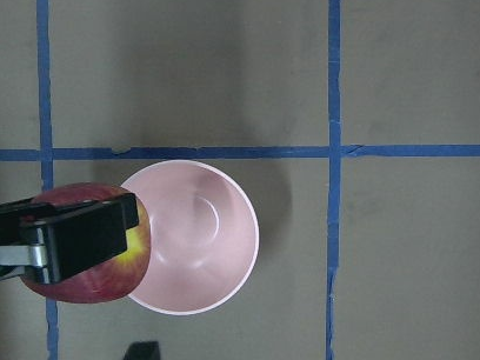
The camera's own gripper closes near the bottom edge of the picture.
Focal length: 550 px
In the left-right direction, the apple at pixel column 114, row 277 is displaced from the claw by one hundred seventeen millimetres to the left.
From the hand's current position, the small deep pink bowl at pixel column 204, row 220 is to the left.
